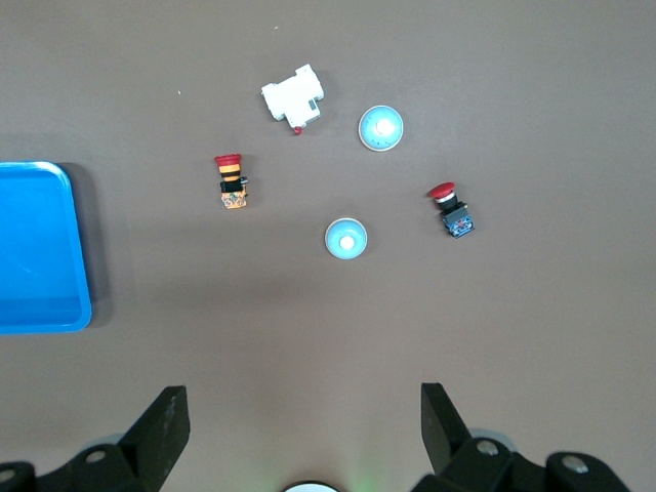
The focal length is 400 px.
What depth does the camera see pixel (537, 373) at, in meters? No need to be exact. I'd say 0.66 m.
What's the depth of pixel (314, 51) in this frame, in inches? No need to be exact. Approximately 22 in.
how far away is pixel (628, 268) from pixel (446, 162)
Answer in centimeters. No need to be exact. Best guess: 34 cm.
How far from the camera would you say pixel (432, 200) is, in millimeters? Around 602 mm.
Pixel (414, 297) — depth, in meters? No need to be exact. About 0.63 m from the camera.
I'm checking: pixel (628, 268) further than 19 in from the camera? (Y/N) Y.
